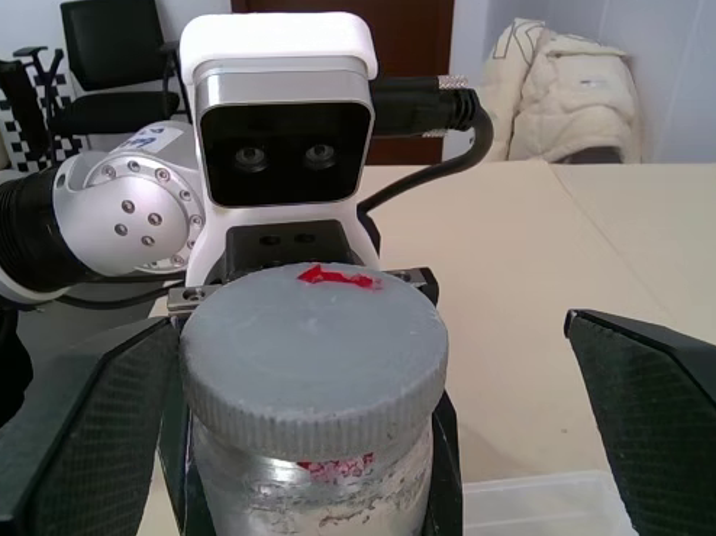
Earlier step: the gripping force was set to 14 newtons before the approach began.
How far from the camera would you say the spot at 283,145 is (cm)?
approximately 13.9 cm
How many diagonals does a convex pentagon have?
Five diagonals
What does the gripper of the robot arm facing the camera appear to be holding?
A jar with a grey screw lid
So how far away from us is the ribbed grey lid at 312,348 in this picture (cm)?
approximately 9.3 cm
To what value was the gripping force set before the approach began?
The gripping force was set to 14 newtons.
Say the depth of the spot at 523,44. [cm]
approximately 117.8 cm
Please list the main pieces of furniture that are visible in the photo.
Black office chair, pale table
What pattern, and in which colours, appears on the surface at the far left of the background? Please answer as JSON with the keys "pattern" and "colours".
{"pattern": "checkered", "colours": ["black", "white"]}
